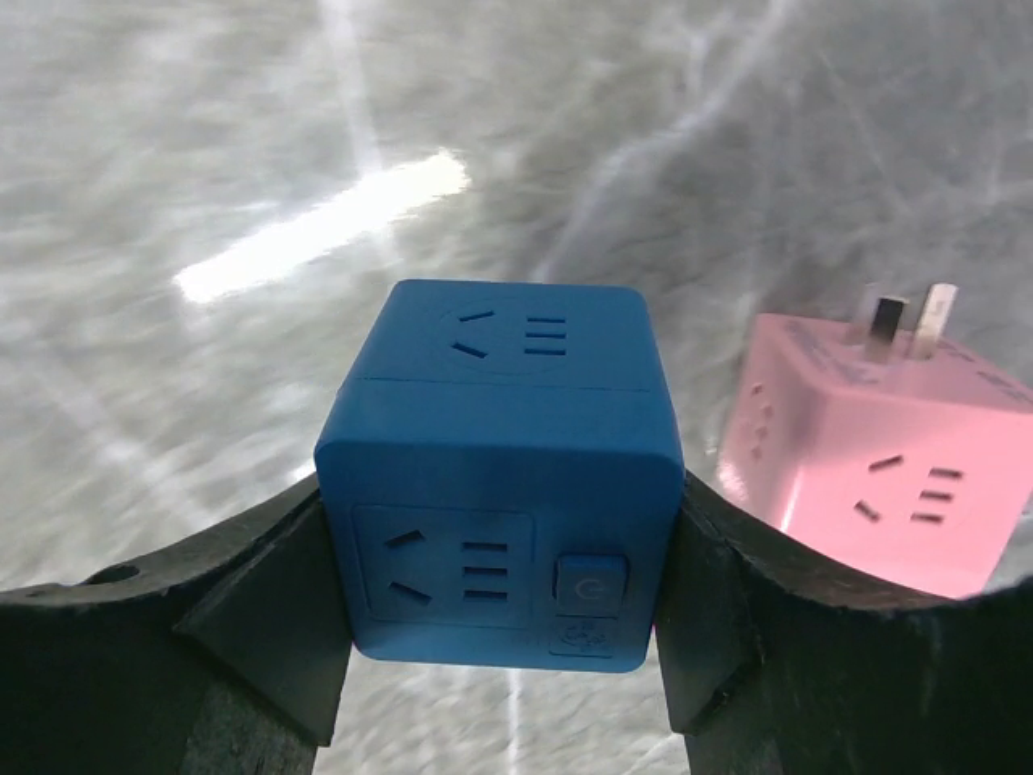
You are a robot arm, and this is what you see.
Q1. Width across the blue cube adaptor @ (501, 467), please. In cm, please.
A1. 5.9 cm

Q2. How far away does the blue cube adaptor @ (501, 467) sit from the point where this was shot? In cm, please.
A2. 10.0 cm

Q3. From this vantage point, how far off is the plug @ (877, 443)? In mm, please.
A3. 146 mm

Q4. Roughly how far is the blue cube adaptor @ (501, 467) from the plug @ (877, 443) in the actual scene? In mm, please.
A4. 97 mm

